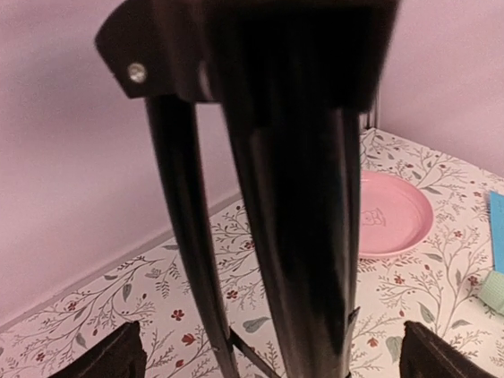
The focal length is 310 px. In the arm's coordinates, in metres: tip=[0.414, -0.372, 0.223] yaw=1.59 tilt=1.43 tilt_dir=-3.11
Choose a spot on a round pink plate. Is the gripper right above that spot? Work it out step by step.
Round pink plate: at (397, 214)
Going straight down, the gripper lands: below the image
Error right in the image ≈ 0.178 m
Error up in the image ≈ 0.302 m
Image right, in the arm's axes = (cos(yaw), sin(yaw)) = (cos(1.59), sin(1.59)) = (-0.019, 1.000)
Image up, in the arm's axes = (-sin(yaw), cos(yaw)) = (-1.000, -0.019)
Move = error right × image right + error up × image up = 0.178 × (-0.019, 1.000) + 0.302 × (-1.000, -0.019) = (-0.305, 0.172) m
New position = tip + move = (0.414, -0.372) + (-0.305, 0.172) = (0.109, -0.200) m
Length of the move = √((-0.305)² + 0.172²) = 0.350 m
Lined up (within 0.02 m)? 0.350 ≥ 0.02, so no
